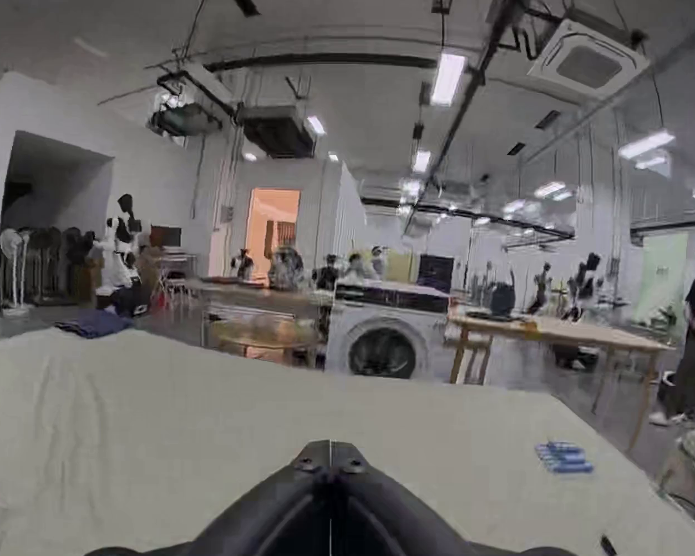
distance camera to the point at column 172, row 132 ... 565.9 centimeters
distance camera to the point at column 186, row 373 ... 86.0 centimeters
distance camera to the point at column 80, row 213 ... 420.5 centimeters
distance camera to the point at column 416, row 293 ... 157.0 centimeters
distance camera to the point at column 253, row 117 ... 516.9 centimeters
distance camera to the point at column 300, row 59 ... 373.1 centimeters
